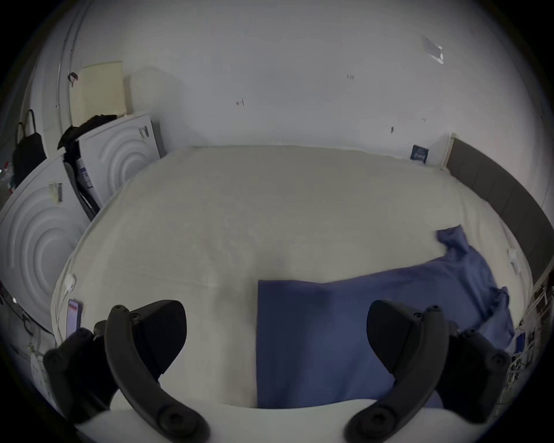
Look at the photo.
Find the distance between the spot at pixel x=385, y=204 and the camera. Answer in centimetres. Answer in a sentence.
Looking through the camera, the spot at pixel x=385, y=204 is about 40.3 centimetres away.
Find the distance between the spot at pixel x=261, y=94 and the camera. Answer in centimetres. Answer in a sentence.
Looking through the camera, the spot at pixel x=261, y=94 is about 76.0 centimetres away.
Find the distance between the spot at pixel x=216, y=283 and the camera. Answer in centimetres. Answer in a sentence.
Looking through the camera, the spot at pixel x=216, y=283 is about 23.8 centimetres away.
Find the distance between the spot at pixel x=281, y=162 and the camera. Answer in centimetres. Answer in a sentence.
Looking through the camera, the spot at pixel x=281, y=162 is about 60.8 centimetres away.
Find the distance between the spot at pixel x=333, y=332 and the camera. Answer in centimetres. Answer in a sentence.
Looking through the camera, the spot at pixel x=333, y=332 is about 18.1 centimetres away.
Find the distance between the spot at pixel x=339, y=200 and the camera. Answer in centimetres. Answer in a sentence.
Looking through the camera, the spot at pixel x=339, y=200 is about 41.1 centimetres away.
